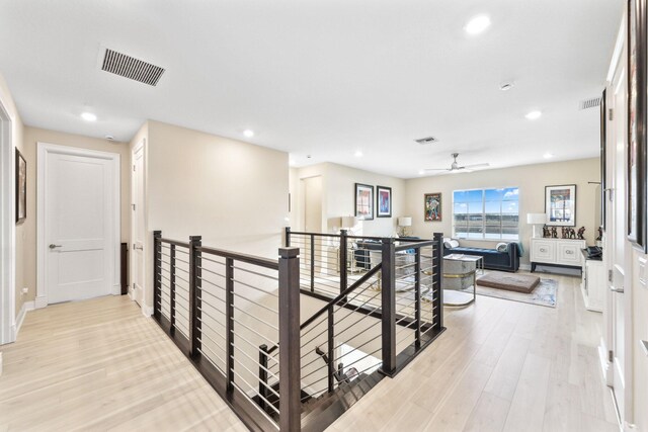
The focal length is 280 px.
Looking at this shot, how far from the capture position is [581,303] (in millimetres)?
4141

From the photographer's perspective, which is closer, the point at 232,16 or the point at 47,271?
the point at 232,16

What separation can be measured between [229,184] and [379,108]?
100 inches

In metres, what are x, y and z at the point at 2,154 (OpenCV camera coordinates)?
(-3.09, -0.59, 2.65)

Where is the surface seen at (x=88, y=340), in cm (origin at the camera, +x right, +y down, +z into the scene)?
(-240, 127, 282)

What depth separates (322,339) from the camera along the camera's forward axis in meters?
4.81

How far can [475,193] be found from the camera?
7.88 meters

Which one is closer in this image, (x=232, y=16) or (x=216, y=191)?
(x=232, y=16)

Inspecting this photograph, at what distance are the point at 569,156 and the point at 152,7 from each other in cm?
759

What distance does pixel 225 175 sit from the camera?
4344mm

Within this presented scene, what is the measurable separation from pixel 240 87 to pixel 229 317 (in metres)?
2.13

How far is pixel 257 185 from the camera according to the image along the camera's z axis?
478cm

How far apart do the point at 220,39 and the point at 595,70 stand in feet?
10.3

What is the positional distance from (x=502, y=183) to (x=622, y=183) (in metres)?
6.46

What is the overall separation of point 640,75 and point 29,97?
4.71m

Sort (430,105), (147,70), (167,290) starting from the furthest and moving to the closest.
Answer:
(167,290) → (430,105) → (147,70)

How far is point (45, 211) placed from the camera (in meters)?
3.82

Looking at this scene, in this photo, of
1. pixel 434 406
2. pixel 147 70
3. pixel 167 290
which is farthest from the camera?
pixel 167 290

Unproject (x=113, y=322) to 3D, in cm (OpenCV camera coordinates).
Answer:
(-251, 127, 330)

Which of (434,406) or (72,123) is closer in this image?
(434,406)

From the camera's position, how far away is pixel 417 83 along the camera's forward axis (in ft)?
8.65

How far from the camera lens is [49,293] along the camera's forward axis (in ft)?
12.7

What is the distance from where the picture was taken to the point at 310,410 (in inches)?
77.0
